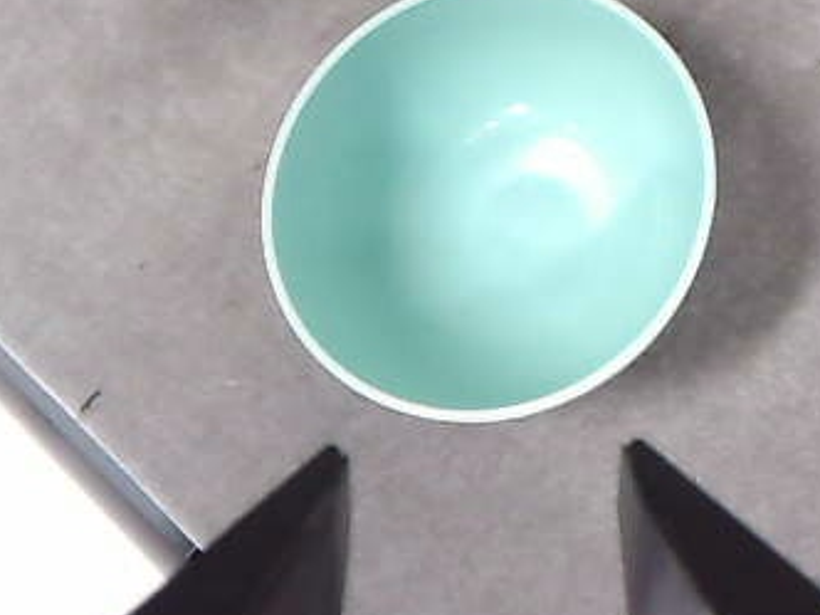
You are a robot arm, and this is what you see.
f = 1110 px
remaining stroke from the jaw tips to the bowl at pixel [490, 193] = 216 millimeters
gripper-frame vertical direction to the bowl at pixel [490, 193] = down
